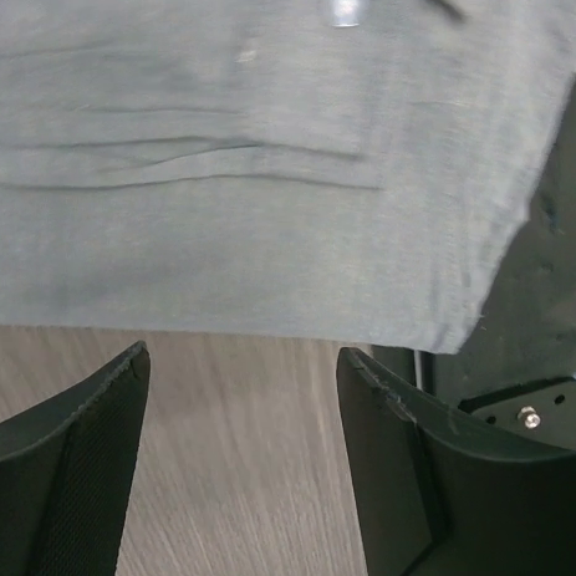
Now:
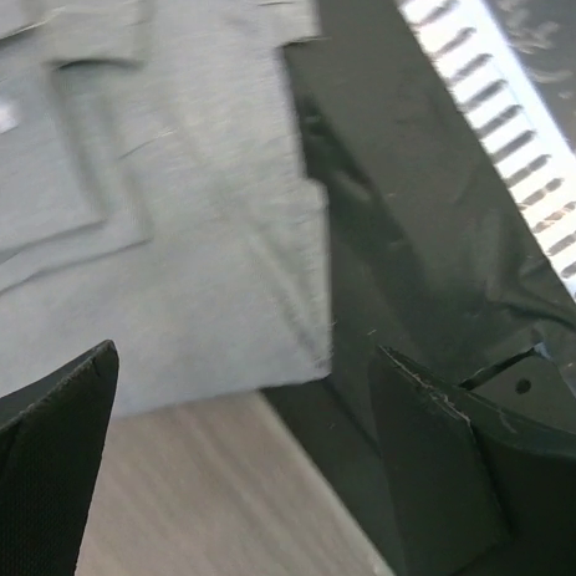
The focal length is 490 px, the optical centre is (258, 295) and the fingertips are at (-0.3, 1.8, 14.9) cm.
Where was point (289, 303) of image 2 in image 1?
[466, 288]
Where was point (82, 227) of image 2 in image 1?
[348, 154]
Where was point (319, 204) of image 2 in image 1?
[521, 217]
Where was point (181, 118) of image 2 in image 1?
[473, 95]
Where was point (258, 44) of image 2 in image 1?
[560, 63]
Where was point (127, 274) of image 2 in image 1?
[343, 209]
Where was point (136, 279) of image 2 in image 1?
[348, 217]
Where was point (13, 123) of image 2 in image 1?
[352, 22]
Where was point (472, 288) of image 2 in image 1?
[570, 323]
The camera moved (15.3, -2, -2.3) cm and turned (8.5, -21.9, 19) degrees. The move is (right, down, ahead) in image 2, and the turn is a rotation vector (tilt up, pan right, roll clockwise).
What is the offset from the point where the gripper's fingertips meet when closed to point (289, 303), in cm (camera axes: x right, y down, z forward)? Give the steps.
Match in image 1: (466, 288)
Lens distortion: small
Without the rotation = (466, 288) rotated by (-8.5, 21.9, -19) degrees = (735, 245)
Parallax in x = 735 - 289 = 446 px
Pixels from centre = 735 - 258 = 477 px
Depth = (focal length * move right - pixels from centre * move ahead) / parallax = (490 * 15.3 - 477 * (-2.3)) / 446 = (7497 - (-1097.1)) / 446 = 8594.1 / 446 = 19.3 cm
Right of the camera = (x - centre x) * depth / focal length = (289 - 258) * 19.3 / 490 = 1.2 cm
Down from the camera = (y - centre y) * depth / focal length = (303 - 295) * 19.3 / 490 = 0.3 cm
From the fingertips = (right, down, depth) - fingertips = (1.2, 0.3, 19.3) - (-0.3, 1.8, 14.9) = (1.5, -1.5, 4.4) cm
Would closing now pinch that exact spot? no
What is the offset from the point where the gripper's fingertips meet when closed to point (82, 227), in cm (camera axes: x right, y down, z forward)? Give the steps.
Match in image 1: (348, 154)
Lens distortion: small
Without the rotation = (348, 154) rotated by (-8.5, 21.9, -19) degrees = (508, 159)
Parallax in x = 508 - 82 = 426 px
Pixels from centre = 508 - 258 = 250 px
Depth = (focal length * move right - pixels from centre * move ahead) / parallax = (490 * 15.3 - 250 * (-2.3)) / 426 = (7497 - (-575)) / 426 = 8072 / 426 = 18.9 cm
Right of the camera = (x - centre x) * depth / focal length = (82 - 258) * 18.9 / 490 = -6.8 cm
Down from the camera = (y - centre y) * depth / focal length = (227 - 295) * 18.9 / 490 = -2.6 cm
From the fingertips = (right, down, depth) - fingertips = (-6.8, -2.6, 18.9) - (-0.3, 1.8, 14.9) = (-6.5, -4.4, 4.0) cm
Would closing now pinch that exact spot? no
